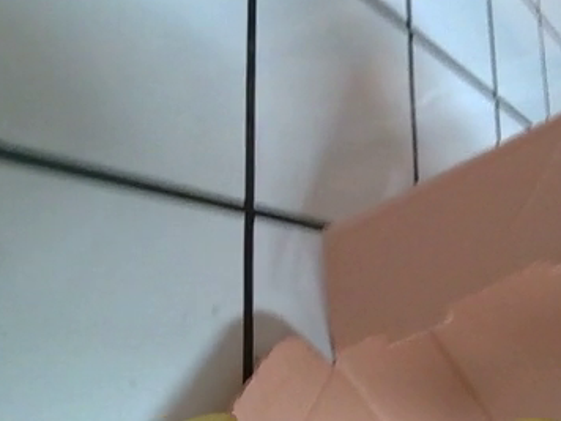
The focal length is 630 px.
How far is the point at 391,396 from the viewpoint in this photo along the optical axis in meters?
0.218

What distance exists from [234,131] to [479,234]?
0.076 metres

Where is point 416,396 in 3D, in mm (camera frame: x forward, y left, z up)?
(227, -51, -69)

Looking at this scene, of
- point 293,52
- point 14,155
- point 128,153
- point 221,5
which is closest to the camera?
point 14,155

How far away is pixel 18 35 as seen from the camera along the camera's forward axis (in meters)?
0.139

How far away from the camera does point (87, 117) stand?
0.148 m

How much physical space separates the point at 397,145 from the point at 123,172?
13.3 cm

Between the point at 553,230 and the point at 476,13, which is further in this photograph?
the point at 476,13

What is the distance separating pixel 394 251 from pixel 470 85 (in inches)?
6.69

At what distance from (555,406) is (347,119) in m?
0.137

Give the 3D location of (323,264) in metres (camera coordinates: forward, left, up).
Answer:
(0.205, -0.015, -0.018)

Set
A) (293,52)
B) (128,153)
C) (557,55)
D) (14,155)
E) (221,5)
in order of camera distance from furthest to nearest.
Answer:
1. (557,55)
2. (293,52)
3. (221,5)
4. (128,153)
5. (14,155)

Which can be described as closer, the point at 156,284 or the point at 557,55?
the point at 156,284

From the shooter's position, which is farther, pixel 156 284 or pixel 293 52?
pixel 293 52

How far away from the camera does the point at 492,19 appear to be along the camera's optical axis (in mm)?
363

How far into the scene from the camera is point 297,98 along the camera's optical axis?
8.16 inches

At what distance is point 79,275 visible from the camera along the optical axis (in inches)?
5.53

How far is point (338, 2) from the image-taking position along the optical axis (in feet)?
0.768

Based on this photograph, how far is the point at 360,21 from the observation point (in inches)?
9.62

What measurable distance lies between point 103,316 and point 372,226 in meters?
0.088

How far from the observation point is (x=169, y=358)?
0.154 m

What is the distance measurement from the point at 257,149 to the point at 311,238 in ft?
0.114

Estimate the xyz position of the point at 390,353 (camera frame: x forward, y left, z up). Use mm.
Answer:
(218, -39, -51)
